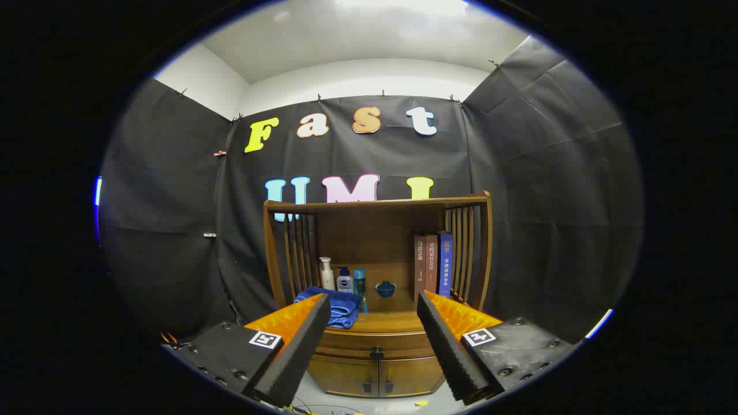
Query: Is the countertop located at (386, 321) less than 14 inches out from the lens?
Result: no
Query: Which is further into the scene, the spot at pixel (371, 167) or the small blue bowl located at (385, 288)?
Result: the spot at pixel (371, 167)
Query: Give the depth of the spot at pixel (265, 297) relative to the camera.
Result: About 104.4 centimetres.
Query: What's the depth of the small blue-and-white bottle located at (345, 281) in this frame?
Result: It's 65.2 centimetres away.
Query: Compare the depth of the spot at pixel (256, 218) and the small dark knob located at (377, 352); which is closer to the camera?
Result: The small dark knob located at (377, 352), by the look of it.
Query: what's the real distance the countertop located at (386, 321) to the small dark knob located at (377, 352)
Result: It's about 11.8 centimetres.
